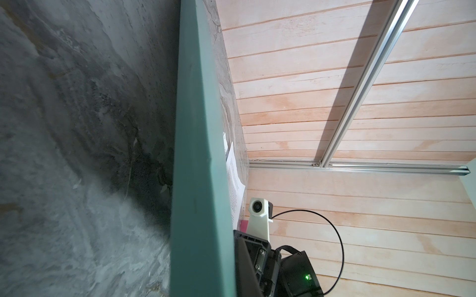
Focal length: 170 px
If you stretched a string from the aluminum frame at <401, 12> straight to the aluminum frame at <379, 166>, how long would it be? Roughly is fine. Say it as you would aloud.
sixty-seven centimetres
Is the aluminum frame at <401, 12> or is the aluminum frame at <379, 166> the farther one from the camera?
the aluminum frame at <379, 166>
